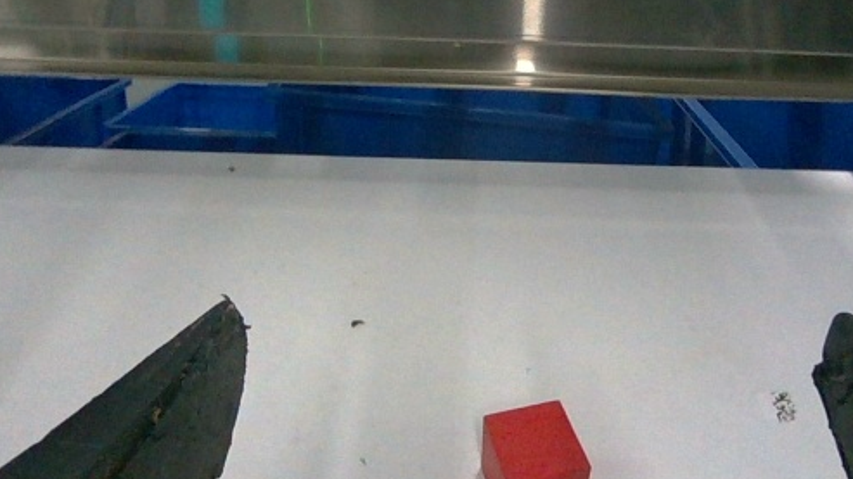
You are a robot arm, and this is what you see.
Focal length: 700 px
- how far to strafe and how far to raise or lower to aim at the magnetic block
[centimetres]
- right: 1.4 cm / down: 16.5 cm
